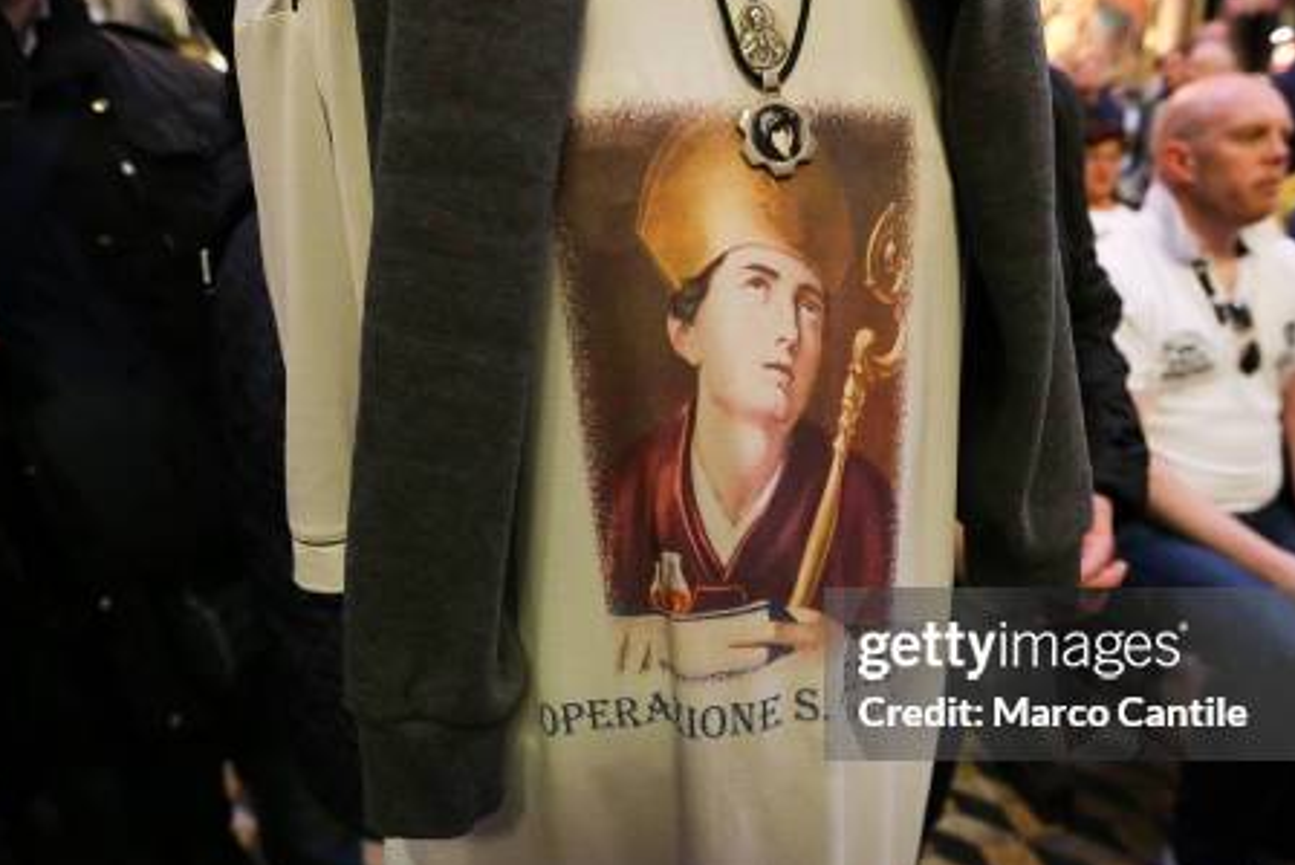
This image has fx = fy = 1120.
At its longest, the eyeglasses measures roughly 17 cm.
